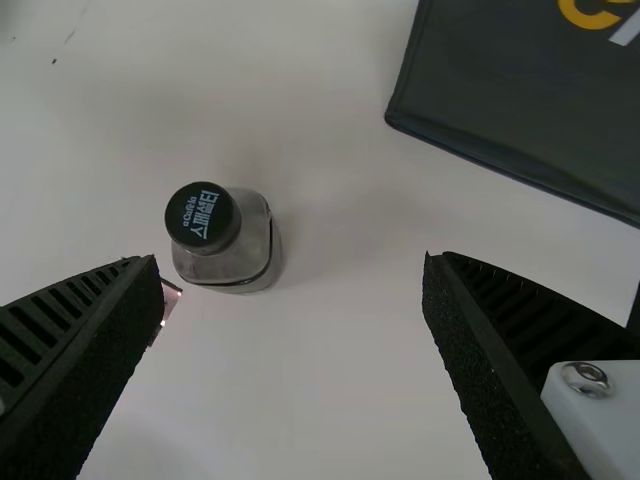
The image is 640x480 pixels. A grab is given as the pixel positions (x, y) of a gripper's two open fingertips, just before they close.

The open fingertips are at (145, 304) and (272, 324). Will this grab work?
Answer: No

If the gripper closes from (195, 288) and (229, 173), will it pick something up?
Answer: Yes

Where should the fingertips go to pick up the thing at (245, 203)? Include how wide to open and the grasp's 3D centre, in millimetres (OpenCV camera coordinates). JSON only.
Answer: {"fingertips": [[156, 262], [270, 194]], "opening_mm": 81, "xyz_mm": [-66, -7, 245]}

